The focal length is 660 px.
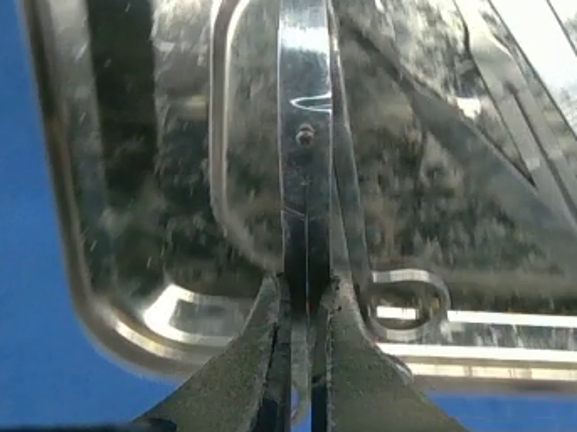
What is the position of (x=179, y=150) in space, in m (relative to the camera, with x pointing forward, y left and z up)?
(0.161, 0.026, 0.016)

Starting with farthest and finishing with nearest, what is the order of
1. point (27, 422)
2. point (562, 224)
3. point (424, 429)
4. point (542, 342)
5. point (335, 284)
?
point (27, 422), point (542, 342), point (562, 224), point (335, 284), point (424, 429)

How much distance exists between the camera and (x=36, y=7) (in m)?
0.136

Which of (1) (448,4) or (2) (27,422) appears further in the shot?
(2) (27,422)

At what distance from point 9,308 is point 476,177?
13.7cm

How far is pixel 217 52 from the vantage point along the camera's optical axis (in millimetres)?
145

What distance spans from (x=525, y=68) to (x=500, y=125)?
15 mm

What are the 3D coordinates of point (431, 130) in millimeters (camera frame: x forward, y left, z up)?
(154, -34, 21)

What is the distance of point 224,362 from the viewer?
0.099 m

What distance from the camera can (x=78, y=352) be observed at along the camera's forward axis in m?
0.207

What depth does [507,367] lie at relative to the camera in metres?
0.203

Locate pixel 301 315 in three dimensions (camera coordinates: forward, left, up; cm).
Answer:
(12.1, -0.3, -1.8)

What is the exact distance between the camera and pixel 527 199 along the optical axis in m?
0.165

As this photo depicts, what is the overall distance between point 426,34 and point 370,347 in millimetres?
73

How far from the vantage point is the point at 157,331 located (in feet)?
0.649

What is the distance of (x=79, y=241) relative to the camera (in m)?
0.176

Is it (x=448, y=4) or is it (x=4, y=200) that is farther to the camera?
(x=4, y=200)

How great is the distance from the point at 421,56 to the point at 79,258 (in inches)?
4.05

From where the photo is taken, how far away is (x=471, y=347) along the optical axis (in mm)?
200

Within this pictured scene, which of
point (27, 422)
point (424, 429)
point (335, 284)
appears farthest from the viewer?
point (27, 422)

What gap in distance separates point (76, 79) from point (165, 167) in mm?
30

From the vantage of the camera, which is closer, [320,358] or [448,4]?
[320,358]

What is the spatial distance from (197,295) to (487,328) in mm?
86
